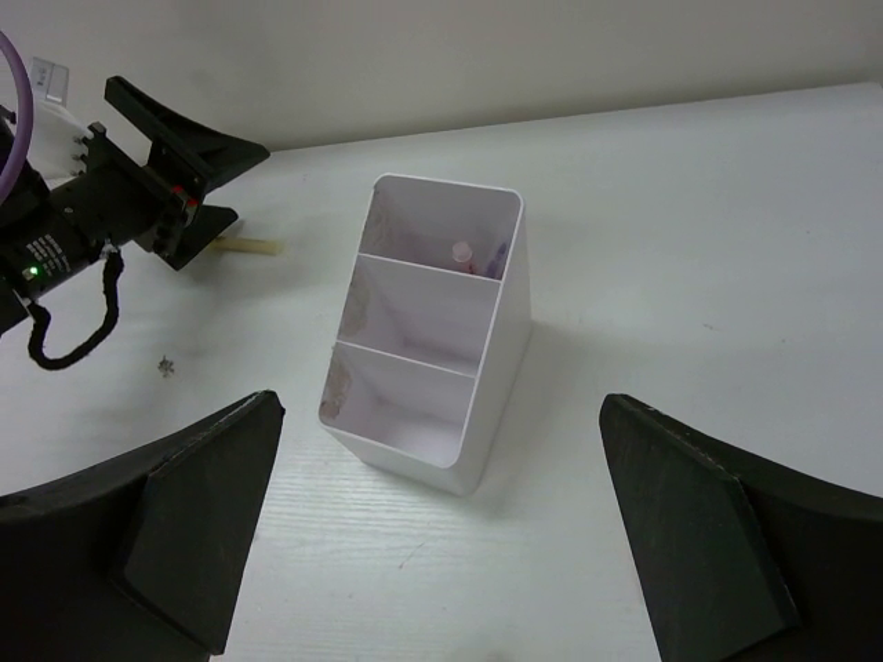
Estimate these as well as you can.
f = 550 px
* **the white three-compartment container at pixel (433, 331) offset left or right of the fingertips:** Left: 0.3 cm
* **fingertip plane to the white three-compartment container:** 16.6 cm
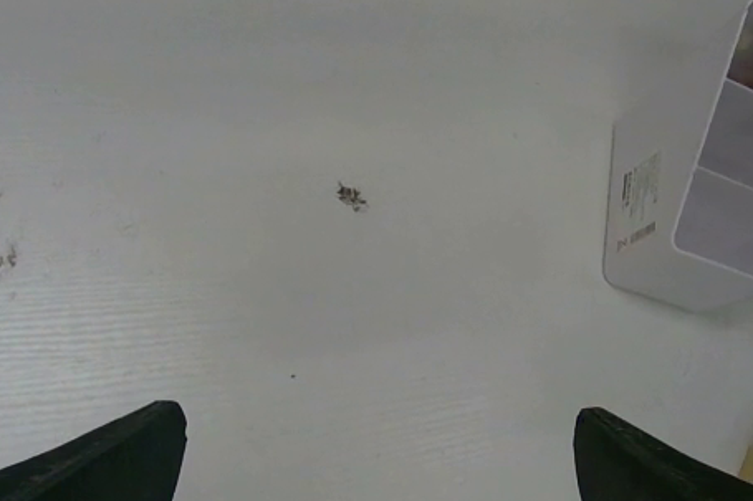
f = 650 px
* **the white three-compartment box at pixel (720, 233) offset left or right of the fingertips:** Right: 22.9 cm
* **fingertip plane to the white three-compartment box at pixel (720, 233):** 26.4 cm
